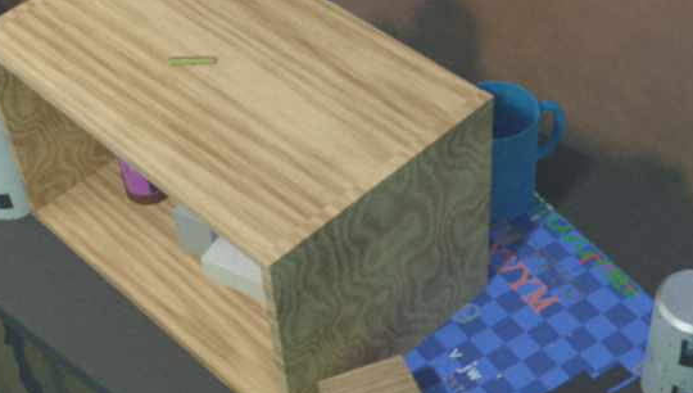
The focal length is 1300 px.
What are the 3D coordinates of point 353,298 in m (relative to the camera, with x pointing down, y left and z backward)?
(0.082, -0.006, -1.048)

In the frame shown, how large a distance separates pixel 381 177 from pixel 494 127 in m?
0.328

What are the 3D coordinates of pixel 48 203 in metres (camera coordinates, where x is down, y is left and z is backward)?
(0.007, 0.302, -1.307)

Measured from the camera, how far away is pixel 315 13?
1133mm

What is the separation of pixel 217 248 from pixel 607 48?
2.362ft

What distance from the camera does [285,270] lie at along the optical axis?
0.955m

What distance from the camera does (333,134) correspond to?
3.369ft

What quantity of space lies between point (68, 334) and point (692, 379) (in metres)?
0.555

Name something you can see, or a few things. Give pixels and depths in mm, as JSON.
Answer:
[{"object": "can", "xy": [691, 343], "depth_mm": 1032}]

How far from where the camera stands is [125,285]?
1.227 meters

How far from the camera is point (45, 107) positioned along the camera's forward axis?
4.059ft

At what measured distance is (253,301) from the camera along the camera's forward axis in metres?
1.205

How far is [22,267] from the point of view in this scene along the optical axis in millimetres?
1266

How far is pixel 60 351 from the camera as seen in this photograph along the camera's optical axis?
3.913ft
